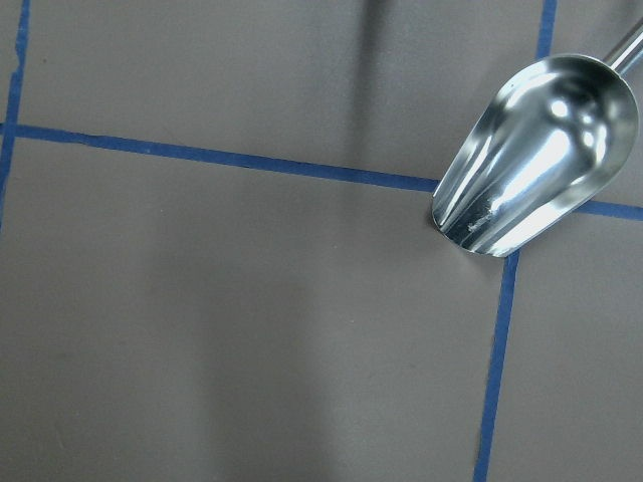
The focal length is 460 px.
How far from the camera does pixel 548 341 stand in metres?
0.349

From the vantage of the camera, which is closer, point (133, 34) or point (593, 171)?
point (593, 171)

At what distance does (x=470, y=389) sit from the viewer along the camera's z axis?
0.352 meters

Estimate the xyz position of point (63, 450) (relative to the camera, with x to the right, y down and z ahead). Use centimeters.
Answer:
(-20.6, 16.8, 36.7)

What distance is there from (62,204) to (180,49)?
0.152 m

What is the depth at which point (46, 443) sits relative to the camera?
36.8 centimetres

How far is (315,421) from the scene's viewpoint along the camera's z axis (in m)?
0.358

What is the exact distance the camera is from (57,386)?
36.7cm

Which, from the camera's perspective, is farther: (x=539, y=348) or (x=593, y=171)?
(x=539, y=348)

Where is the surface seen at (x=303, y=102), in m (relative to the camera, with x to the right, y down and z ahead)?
(-0.014, -0.105, 0.356)

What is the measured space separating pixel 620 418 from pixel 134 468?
37.5cm

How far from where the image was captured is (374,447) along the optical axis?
0.356 meters

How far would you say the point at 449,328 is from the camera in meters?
0.353

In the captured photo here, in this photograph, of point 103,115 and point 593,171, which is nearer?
point 593,171

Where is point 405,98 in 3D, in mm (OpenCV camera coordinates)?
(63, -107, 353)

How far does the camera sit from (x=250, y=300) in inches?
14.16

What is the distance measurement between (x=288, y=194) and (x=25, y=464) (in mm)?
301

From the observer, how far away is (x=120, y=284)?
1.195 ft

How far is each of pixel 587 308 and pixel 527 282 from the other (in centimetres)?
4.8

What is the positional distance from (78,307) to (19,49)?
0.210m

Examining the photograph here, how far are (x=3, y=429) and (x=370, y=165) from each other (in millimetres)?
359
